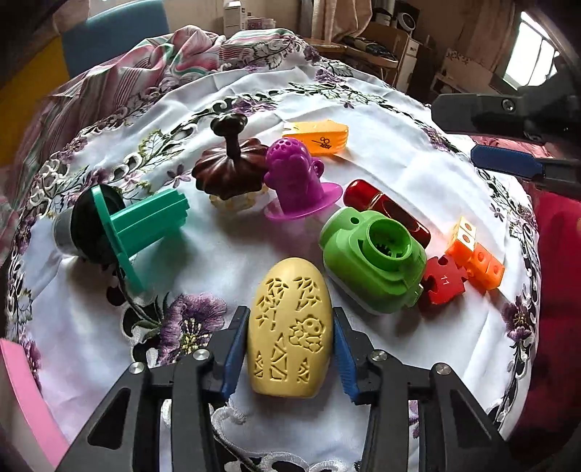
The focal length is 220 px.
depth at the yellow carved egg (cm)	10.1
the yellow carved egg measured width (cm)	4.0
